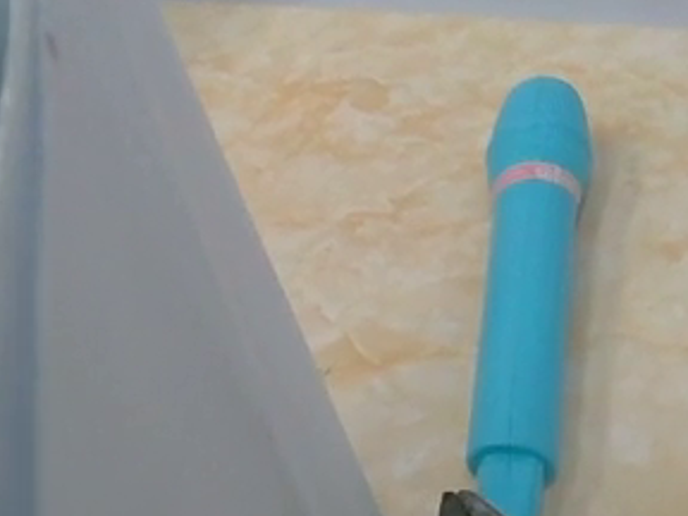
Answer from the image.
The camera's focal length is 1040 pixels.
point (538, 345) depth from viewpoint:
38.2 centimetres
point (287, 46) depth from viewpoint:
65.7 centimetres
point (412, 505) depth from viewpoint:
37.9 centimetres
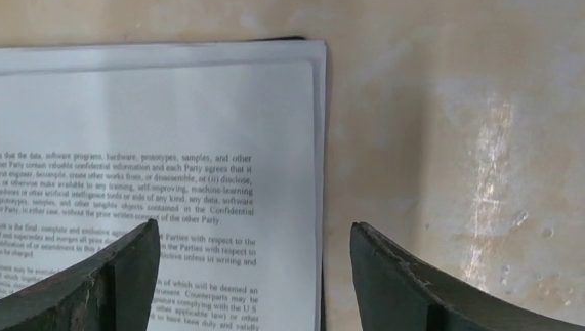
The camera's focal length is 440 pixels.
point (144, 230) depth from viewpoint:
13.2 centimetres
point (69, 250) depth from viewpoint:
19.7 centimetres
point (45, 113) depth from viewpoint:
18.6 centimetres
